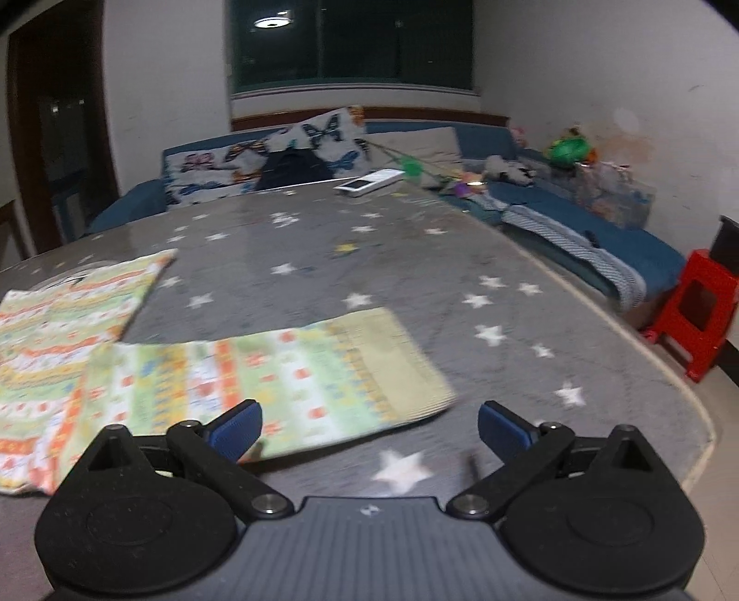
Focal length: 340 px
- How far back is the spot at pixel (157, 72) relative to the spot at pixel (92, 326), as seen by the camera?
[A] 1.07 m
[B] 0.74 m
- A
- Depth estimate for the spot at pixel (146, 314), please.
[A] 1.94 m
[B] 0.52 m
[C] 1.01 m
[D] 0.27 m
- D
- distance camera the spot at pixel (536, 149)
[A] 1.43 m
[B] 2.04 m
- B
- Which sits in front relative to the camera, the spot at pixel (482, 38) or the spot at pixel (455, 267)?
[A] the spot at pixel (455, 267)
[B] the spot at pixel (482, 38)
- A
